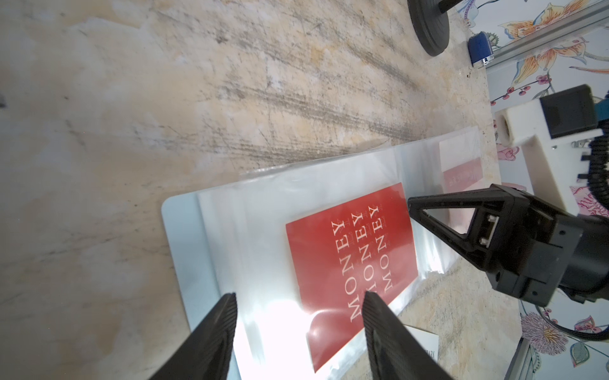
the red photo card near column 352, row 244 horizontal side vs hand = Right
